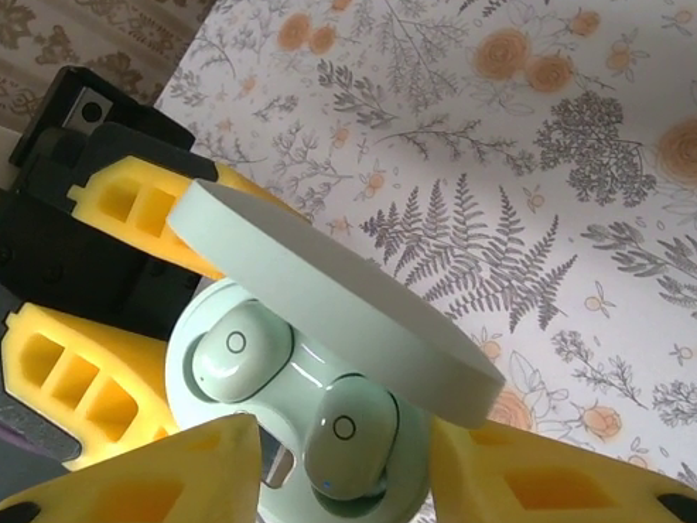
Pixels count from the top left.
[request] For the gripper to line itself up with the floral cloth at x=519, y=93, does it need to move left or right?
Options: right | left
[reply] right
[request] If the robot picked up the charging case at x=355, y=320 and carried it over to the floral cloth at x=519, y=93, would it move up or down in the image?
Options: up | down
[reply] up
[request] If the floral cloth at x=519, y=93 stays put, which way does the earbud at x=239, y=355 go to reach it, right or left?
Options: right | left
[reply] right
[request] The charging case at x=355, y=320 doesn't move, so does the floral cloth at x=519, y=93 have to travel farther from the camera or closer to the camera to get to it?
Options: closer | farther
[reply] closer
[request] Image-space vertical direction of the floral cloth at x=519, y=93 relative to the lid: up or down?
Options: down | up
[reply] up
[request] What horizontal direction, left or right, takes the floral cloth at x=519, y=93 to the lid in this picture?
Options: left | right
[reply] left
